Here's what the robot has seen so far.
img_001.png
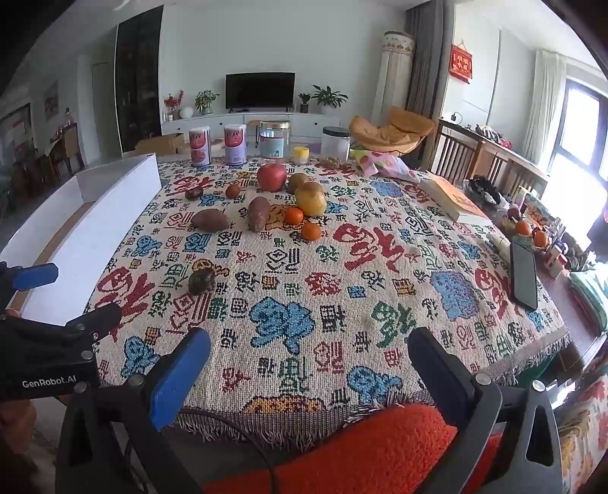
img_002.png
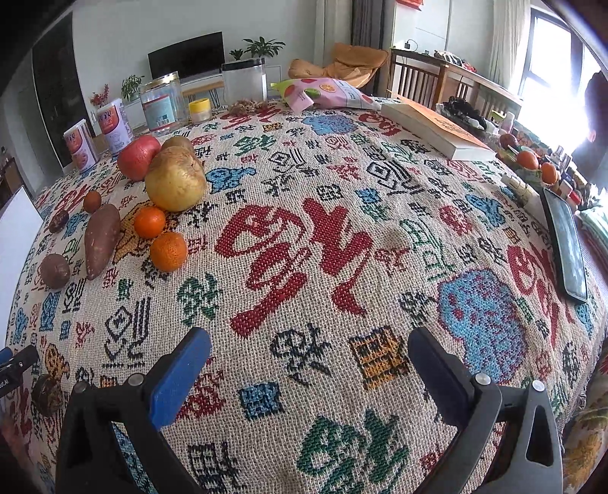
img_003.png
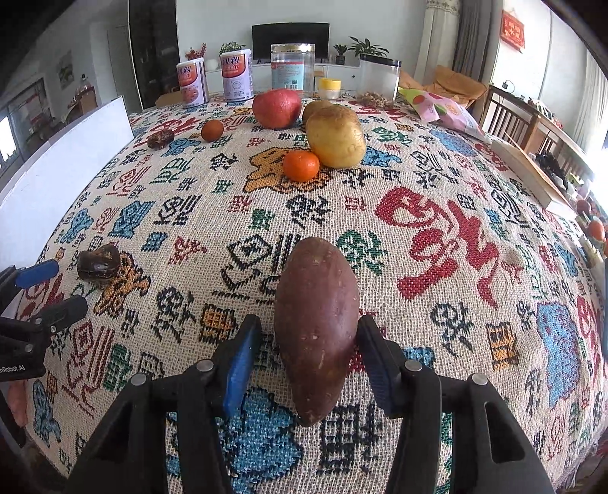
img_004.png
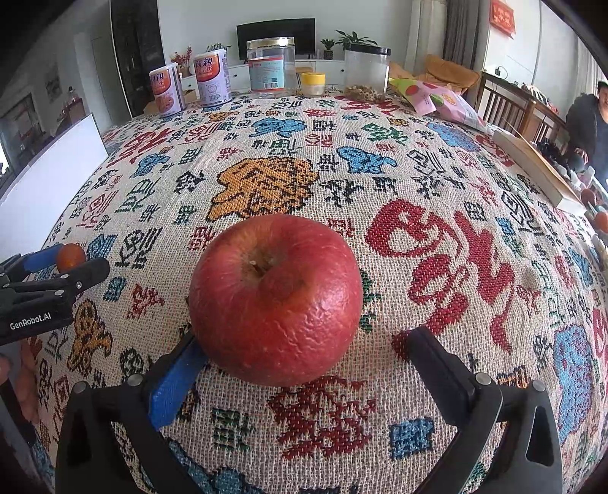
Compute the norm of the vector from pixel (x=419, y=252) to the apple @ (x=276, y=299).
My estimate is 4.3 inches.
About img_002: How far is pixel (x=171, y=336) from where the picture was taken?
Depth: 5.2 inches.
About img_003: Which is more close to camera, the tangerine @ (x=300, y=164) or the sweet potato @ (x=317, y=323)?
I'd say the sweet potato.
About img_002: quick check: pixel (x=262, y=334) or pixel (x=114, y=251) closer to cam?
Pixel (x=262, y=334) is in front.
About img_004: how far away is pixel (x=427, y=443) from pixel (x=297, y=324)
About 3.6 inches, straight-line.
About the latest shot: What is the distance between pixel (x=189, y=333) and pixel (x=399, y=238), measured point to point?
approx 5.4 inches
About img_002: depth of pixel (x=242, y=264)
The camera is 6.6 inches from pixel (x=242, y=264).
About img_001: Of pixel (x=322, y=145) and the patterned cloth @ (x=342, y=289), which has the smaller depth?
Pretty sure it's the patterned cloth @ (x=342, y=289).
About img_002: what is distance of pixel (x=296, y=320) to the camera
Estimated at 5.6 inches.
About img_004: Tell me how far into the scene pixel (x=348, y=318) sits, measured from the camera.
It's about 3.1 inches away.
